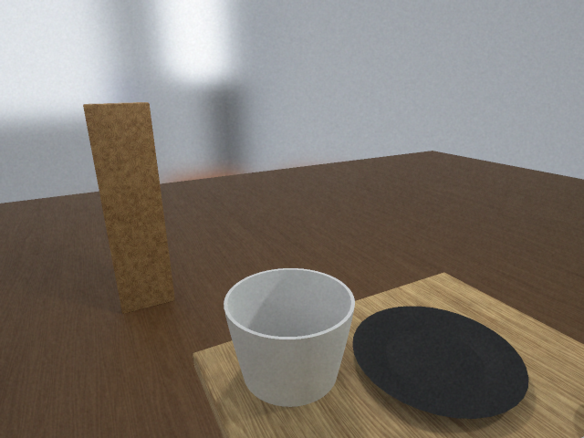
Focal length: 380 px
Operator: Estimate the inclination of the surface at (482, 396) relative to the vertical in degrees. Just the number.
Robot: 74
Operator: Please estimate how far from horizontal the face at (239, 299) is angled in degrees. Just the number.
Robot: 82
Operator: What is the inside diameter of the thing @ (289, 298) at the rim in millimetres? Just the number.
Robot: 169
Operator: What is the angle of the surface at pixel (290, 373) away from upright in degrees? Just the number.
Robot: 10
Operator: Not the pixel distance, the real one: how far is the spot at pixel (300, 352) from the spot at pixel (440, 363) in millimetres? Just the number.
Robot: 249
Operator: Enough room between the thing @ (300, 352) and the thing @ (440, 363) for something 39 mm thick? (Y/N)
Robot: N
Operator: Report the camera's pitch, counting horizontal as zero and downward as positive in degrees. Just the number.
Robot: 20
